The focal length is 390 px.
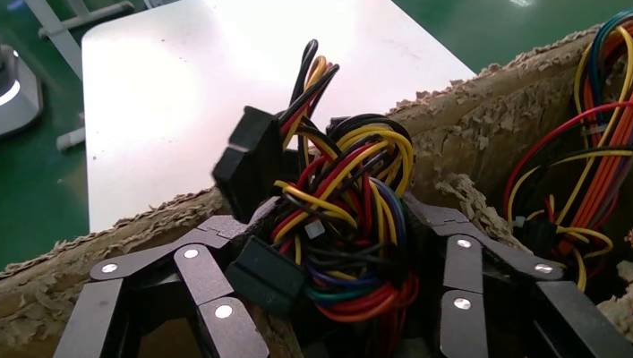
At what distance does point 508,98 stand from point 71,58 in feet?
4.870

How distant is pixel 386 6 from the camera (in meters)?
0.741

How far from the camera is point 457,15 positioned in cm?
174.6

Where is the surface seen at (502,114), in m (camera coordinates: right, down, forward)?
(0.086, -0.030, 0.179)

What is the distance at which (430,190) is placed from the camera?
0.187 m

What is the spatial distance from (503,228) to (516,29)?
1792 millimetres

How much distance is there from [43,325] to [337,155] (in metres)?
0.125

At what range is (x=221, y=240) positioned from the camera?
0.388ft

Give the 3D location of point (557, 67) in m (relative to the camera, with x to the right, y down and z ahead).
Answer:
(0.111, -0.051, 0.178)

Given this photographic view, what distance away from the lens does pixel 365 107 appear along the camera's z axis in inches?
22.74

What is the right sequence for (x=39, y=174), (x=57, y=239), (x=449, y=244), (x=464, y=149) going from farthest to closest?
(x=39, y=174) → (x=57, y=239) → (x=464, y=149) → (x=449, y=244)

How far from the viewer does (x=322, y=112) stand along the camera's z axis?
0.583m

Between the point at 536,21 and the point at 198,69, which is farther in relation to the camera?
the point at 536,21

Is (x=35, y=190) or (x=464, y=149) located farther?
(x=35, y=190)

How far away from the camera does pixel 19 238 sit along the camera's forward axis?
4.284ft

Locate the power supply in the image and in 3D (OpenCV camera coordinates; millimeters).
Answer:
(343, 223), at (9, 15, 130)

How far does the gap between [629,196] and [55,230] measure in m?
1.529

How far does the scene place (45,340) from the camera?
0.478 feet
